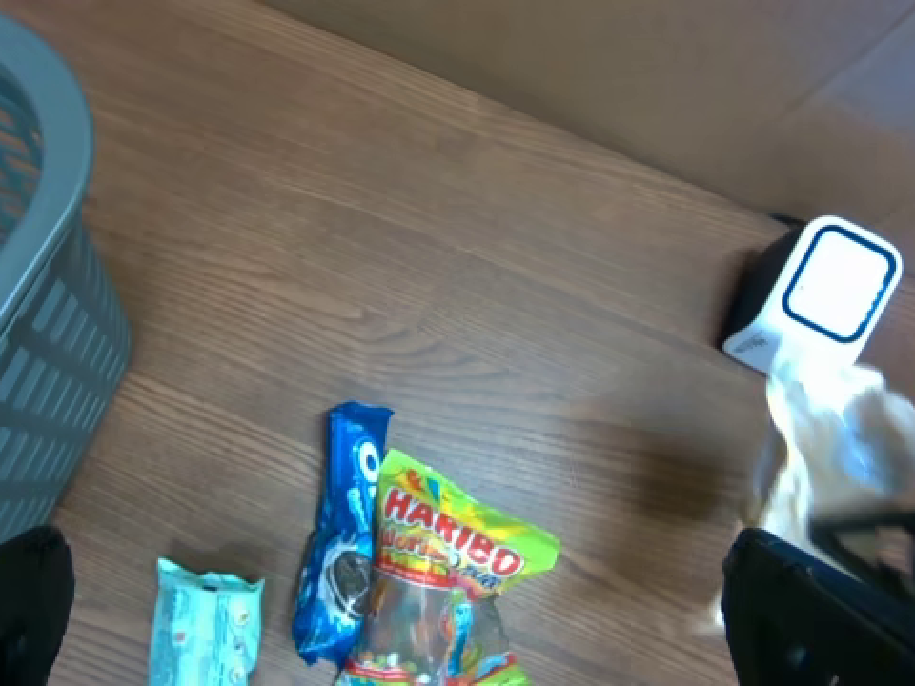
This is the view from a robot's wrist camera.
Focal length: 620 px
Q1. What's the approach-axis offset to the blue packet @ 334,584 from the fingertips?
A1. 25.0 centimeters

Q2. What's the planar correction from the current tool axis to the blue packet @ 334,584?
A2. Left by 4.0 centimeters; down by 27.4 centimeters

